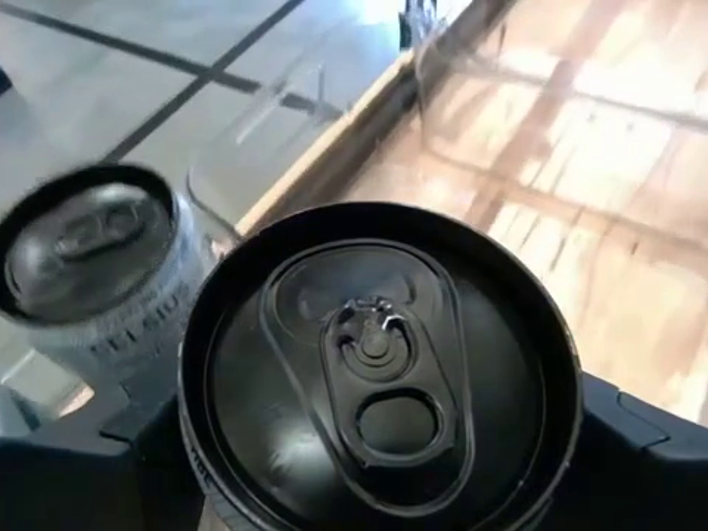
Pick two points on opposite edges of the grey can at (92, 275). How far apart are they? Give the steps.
Actual size ≈ 5.6 cm
Endpoints: (62, 366), (129, 165)
Size in the image = sqrt((129 - 62)^2 + (366 - 165)^2) = 212 px
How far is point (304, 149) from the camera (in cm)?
33.7
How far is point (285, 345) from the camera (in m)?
0.08
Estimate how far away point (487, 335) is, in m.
0.08
